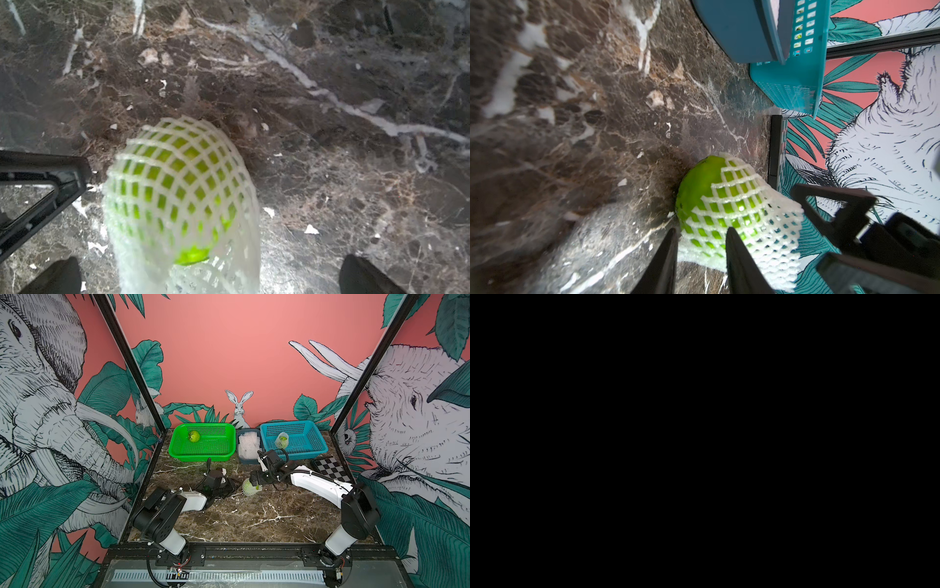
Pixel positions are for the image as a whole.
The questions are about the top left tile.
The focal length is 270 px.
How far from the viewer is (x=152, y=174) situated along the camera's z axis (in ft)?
0.44

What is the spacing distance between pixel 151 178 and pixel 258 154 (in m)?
0.08

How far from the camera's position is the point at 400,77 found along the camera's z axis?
17.2cm

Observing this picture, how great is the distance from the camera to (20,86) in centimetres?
21.6

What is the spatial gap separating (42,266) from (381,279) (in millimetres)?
264

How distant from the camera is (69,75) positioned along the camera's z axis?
20.7 cm

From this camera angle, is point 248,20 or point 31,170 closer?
point 31,170

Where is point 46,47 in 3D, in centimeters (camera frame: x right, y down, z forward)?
(-16.2, -7.9, 20.8)

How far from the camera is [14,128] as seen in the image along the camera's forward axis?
0.22m

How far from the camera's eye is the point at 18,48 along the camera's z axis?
212 millimetres

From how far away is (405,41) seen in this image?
0.17m

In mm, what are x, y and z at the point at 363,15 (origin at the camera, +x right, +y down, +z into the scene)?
(79, -77, 171)

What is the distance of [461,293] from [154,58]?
0.24 metres

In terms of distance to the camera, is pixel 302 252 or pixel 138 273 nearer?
pixel 138 273

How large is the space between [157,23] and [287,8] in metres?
0.09

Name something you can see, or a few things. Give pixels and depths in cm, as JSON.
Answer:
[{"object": "marble table", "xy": [365, 60], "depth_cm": 17.3}]

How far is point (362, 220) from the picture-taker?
0.18 metres

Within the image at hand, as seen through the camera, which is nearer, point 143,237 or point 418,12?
point 143,237
